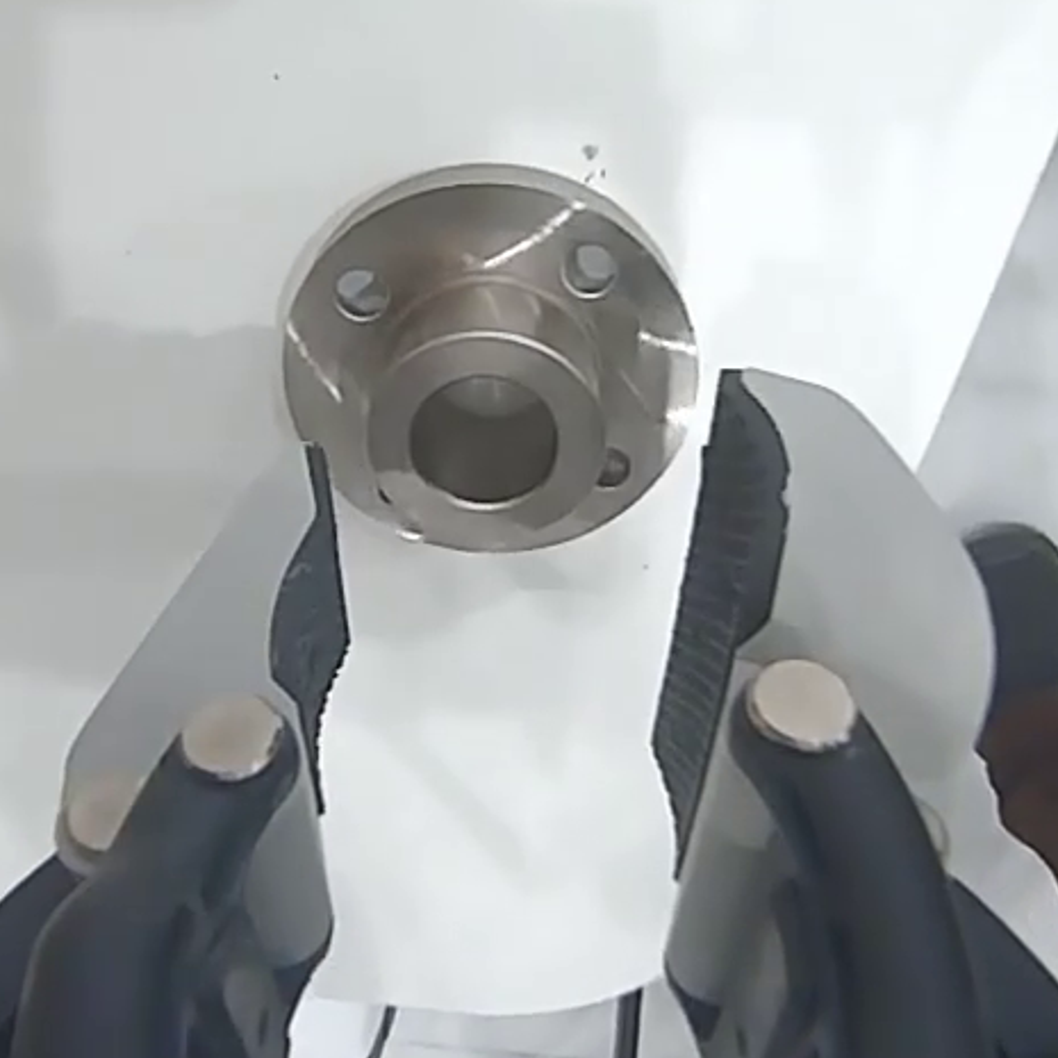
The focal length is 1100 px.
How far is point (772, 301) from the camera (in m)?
0.148
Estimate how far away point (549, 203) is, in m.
0.136
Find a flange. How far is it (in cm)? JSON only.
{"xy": [485, 358], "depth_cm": 13.0}
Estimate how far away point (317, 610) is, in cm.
11.2
